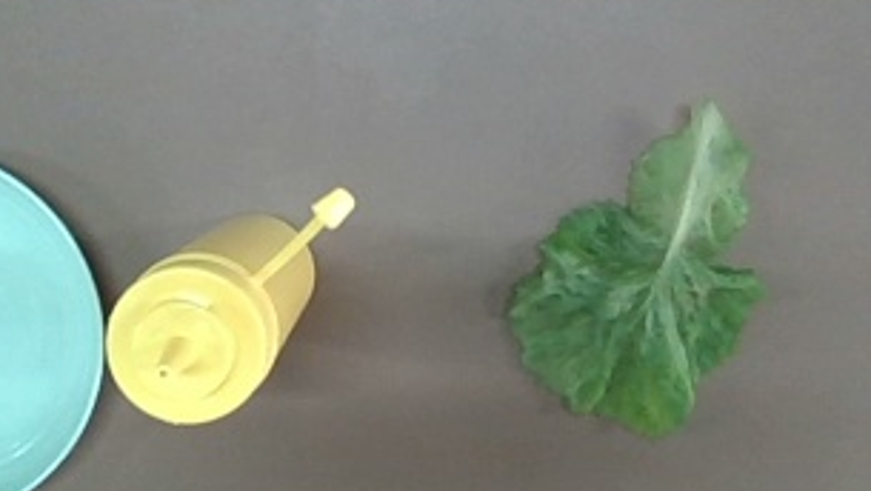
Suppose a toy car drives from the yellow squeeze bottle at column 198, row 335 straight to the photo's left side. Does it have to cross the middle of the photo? no
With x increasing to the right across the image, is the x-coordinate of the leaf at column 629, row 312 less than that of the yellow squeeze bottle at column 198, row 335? no
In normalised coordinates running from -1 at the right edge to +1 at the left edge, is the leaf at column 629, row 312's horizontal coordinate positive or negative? negative
